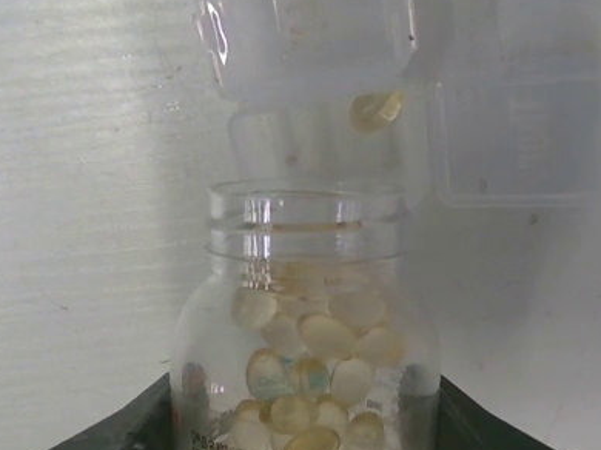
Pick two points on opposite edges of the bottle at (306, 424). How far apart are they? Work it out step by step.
Actual size ≈ 4.8 cm
Opposite edges: (174, 424), (433, 424)
Size in the image = 433 - 174 = 259 px
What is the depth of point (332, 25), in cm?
13.2
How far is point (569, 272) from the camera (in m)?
0.16
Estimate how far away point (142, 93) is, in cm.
14.2
